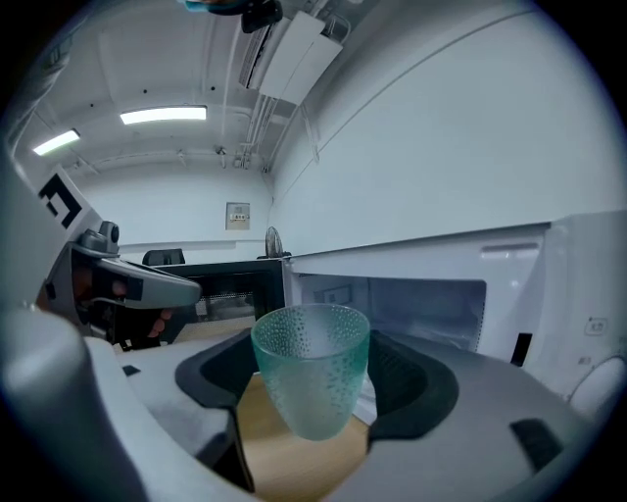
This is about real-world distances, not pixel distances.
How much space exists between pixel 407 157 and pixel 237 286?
0.969m

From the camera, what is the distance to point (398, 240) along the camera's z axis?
10.7cm

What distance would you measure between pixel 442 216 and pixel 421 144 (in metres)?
0.396

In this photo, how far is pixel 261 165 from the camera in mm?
2721

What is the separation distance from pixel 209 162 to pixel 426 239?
356.5 centimetres

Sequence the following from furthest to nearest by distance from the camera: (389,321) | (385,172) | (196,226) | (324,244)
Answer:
1. (196,226)
2. (324,244)
3. (385,172)
4. (389,321)

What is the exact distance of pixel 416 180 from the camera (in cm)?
62.1

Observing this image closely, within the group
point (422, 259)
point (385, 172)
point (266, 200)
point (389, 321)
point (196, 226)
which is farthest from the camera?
point (266, 200)

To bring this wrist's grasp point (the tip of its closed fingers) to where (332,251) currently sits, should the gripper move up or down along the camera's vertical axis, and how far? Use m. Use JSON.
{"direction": "up", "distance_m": 0.058}

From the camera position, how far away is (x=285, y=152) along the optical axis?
7.133 ft

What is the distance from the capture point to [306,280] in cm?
30.1

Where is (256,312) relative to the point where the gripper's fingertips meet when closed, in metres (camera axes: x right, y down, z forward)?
(-0.105, 0.059, 0.167)

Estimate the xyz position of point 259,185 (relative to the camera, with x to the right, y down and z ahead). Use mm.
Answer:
(-1104, -1441, 2788)

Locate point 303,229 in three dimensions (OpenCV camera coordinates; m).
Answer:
(-0.113, -0.307, 1.741)

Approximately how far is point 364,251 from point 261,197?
3.128 m

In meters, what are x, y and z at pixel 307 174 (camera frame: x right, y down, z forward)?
(-0.066, -0.957, 1.604)

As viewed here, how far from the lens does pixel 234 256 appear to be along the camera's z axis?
8.513ft

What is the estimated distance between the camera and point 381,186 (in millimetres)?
812

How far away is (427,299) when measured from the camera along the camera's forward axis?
0.299 meters

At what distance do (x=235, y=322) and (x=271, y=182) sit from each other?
321.8 centimetres

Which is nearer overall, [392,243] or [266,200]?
[392,243]

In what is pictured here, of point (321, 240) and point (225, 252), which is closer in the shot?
point (321, 240)

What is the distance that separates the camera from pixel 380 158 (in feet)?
2.588

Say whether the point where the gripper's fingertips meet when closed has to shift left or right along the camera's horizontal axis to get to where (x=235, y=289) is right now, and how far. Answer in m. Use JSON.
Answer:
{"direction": "left", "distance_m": 0.138}

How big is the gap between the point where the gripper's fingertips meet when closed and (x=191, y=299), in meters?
0.120

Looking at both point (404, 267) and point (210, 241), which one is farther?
point (210, 241)

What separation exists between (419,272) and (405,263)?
13 mm
